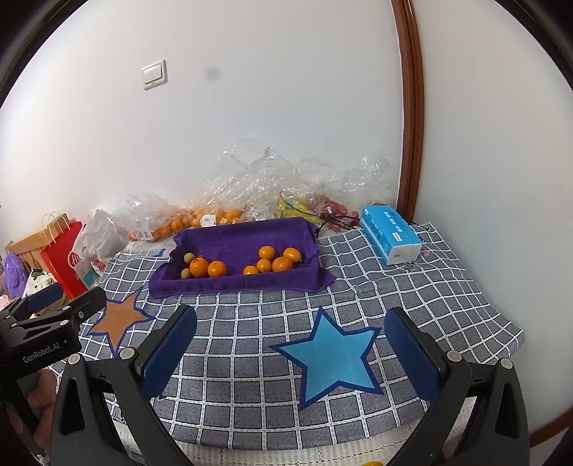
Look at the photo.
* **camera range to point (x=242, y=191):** 62.2 cm
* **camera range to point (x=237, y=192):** 62.3 cm
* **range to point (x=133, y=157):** 56.7 cm
